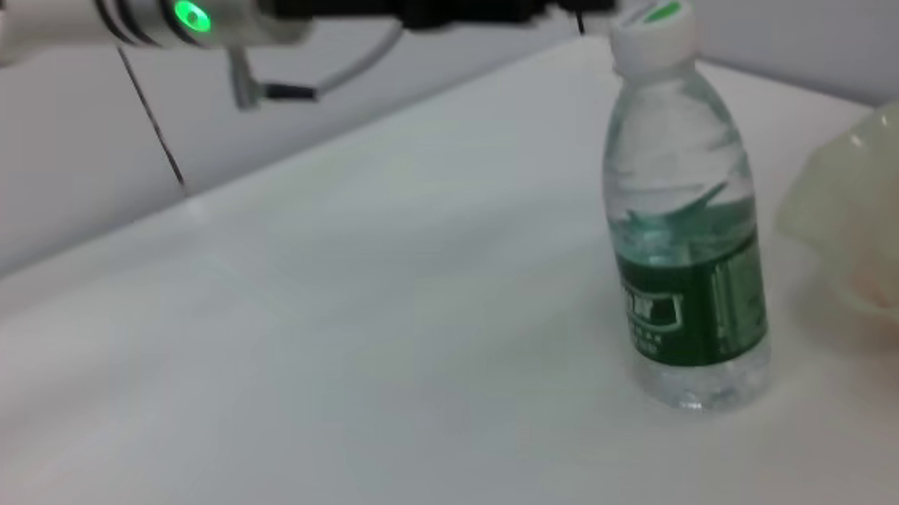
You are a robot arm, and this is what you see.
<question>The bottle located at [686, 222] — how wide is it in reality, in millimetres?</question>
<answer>Something like 58 mm.</answer>
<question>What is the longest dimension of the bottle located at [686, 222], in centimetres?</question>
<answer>I'd say 18.1 cm.</answer>
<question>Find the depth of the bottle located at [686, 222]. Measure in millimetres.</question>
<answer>Maybe 389 mm.</answer>
